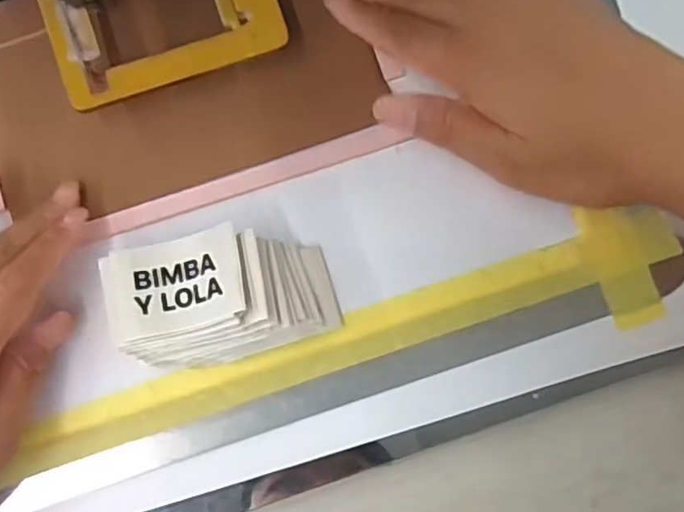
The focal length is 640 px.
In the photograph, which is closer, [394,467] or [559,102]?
[559,102]

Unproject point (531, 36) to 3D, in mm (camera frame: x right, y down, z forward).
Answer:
(75, -88, 281)

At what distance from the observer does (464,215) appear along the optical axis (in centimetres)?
31.6

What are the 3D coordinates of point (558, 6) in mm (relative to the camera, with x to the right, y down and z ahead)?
(87, -101, 287)

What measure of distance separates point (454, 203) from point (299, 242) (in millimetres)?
76

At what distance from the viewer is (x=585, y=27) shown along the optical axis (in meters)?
0.284

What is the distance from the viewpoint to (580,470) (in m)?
0.308

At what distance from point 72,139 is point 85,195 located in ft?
0.100

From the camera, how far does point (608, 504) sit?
0.306 meters

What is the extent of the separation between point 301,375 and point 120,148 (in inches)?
5.52

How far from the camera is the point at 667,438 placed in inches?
12.51

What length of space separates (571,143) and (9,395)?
25.2 cm

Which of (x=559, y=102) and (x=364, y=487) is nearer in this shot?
(x=559, y=102)

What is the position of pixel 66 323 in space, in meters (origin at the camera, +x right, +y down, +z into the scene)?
(-0.125, 0.031, 0.280)

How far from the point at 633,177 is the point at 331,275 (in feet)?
0.427

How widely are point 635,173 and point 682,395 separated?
0.399ft

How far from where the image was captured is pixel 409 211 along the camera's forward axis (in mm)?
316

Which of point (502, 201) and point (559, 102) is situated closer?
point (559, 102)

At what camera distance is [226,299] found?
0.866ft

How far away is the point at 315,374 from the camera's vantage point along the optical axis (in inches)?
11.46

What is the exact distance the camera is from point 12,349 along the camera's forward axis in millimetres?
259
